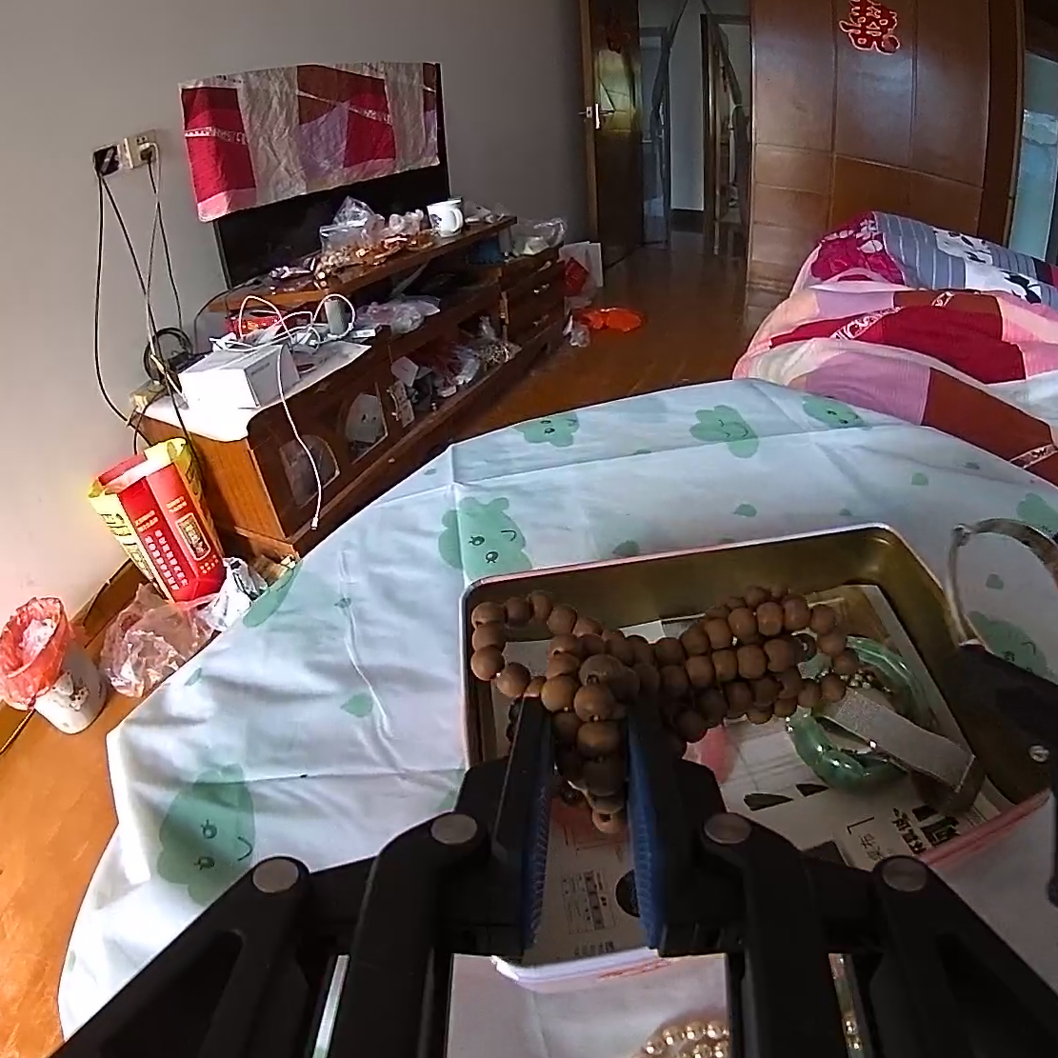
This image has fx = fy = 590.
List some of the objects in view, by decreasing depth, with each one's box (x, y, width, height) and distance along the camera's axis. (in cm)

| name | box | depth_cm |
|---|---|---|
| white mug | [427, 198, 38, 39] | 131.7 |
| flat screen tv | [211, 67, 238, 221] | 108.6 |
| wooden tv cabinet | [190, 218, 375, 342] | 102.4 |
| red yellow bag | [89, 438, 136, 165] | 96.4 |
| white box | [180, 344, 118, 66] | 87.2 |

